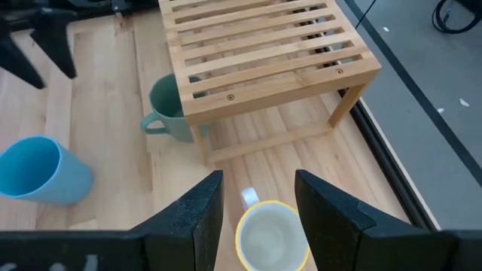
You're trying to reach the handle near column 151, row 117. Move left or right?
Should be left.
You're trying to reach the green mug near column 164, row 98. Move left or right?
Should be left.
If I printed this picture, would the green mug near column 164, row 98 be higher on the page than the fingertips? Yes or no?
Yes.
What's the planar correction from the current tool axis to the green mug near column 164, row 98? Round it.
Move the gripper 13 centimeters left and 3 centimeters down.
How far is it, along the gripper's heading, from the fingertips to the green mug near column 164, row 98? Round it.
Looks like 30 centimeters.
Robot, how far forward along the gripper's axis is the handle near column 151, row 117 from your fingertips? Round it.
About 27 centimeters.
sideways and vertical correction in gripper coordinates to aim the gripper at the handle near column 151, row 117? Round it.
Aligning the claw with the handle near column 151, row 117 in the gripper frame takes 15 centimeters left and 5 centimeters down.
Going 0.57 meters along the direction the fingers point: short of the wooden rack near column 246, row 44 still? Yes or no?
No
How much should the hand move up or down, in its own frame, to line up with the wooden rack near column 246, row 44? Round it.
Go 6 centimeters up.
